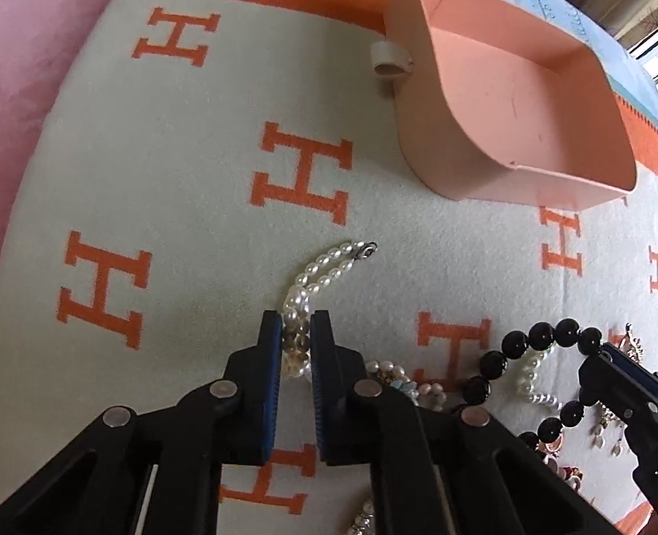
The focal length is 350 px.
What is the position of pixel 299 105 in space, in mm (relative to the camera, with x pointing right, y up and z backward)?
(-13, 76, -153)

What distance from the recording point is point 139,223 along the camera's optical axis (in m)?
0.131

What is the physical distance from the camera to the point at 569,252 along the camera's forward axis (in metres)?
0.180

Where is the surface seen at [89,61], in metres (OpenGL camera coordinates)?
(-0.128, 0.108, -0.131)

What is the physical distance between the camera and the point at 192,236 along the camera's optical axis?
136mm

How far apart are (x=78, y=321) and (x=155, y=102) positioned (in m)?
0.107

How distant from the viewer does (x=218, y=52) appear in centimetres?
14.7

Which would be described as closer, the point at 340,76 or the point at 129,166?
the point at 129,166

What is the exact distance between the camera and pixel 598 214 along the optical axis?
0.193 metres

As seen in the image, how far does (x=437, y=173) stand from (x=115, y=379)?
0.165m

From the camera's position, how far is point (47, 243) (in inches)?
4.71

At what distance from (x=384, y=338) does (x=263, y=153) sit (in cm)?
9.6

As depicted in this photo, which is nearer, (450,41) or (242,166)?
(242,166)

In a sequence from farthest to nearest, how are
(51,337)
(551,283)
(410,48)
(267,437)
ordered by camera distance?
(551,283)
(410,48)
(51,337)
(267,437)

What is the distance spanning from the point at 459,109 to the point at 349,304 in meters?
0.121

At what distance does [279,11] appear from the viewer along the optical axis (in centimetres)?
15.8

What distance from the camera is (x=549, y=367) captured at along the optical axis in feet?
0.549

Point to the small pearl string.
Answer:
(324, 269)

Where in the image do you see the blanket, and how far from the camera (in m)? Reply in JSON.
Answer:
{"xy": [204, 186], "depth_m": 0.139}
